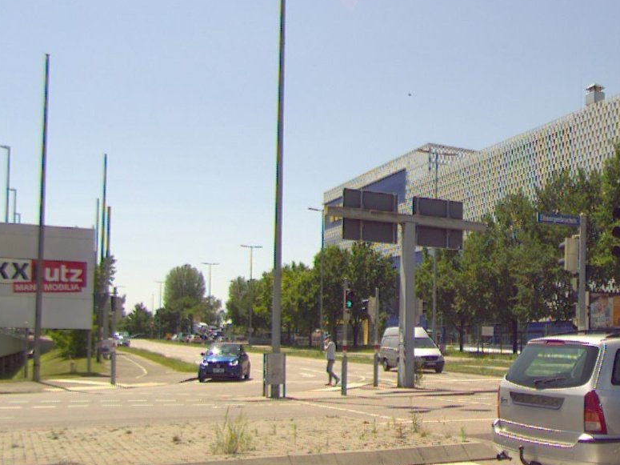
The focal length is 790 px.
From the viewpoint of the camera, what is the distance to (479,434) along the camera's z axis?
6.98m

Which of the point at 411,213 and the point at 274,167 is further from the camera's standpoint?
the point at 411,213

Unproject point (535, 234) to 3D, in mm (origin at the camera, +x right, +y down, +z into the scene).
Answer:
(22190, -17, 75790)

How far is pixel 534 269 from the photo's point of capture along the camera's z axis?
69.2 meters

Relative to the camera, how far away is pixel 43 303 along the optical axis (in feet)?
118

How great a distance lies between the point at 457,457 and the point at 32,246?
101ft

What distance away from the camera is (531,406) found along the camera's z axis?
6485 mm

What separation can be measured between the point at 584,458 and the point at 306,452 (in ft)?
10.3

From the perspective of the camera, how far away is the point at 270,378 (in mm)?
23427

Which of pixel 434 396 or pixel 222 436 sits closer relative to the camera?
pixel 222 436

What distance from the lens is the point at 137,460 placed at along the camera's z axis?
779 cm

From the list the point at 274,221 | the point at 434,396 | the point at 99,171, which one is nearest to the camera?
the point at 434,396

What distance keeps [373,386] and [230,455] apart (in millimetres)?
17330

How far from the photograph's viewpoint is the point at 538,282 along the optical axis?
69.0 metres

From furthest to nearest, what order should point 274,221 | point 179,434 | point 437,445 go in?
point 274,221
point 179,434
point 437,445

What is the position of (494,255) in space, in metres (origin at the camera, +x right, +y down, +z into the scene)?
(18.62, 2.12, 78.03)

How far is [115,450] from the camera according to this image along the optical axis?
851cm

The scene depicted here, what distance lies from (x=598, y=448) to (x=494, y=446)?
954 millimetres

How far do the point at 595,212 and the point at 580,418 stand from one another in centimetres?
6225

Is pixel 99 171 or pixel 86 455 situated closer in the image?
pixel 86 455

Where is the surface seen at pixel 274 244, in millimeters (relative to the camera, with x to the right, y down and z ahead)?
(-982, 368, 23911)

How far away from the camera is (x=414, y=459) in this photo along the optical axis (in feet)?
27.9

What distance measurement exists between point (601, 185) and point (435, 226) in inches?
1580
